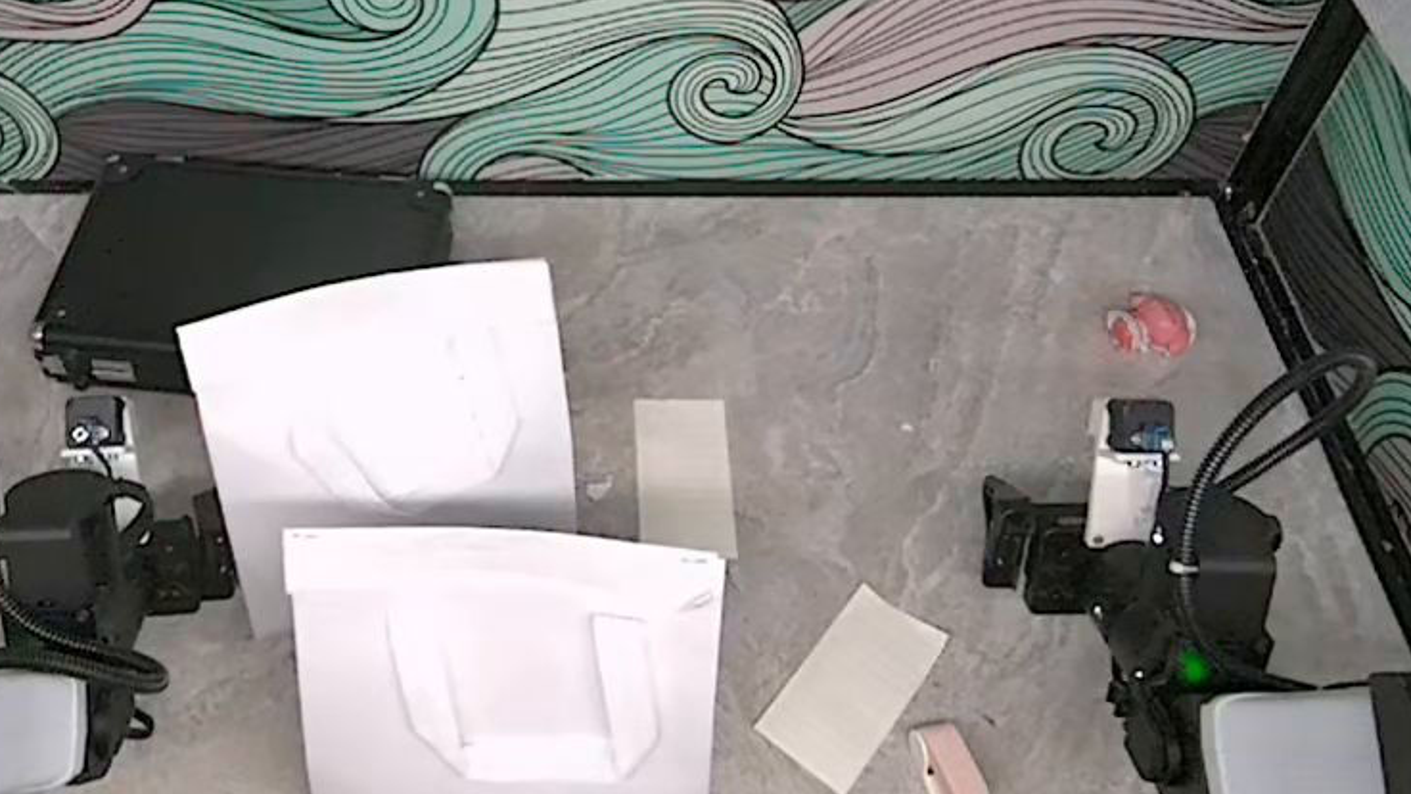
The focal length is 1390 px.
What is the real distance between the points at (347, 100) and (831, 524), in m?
0.541
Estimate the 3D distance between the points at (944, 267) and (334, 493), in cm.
59.2
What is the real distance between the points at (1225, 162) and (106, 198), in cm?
98.6
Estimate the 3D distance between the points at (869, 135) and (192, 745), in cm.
75.9
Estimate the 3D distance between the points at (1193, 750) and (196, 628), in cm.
61.9
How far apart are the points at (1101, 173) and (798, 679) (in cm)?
60.9
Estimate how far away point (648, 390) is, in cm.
109.9
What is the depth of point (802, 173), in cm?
127.1
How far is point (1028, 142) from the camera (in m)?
1.256
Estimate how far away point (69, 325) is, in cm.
106.1
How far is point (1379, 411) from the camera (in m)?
1.108
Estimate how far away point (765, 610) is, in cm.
97.5
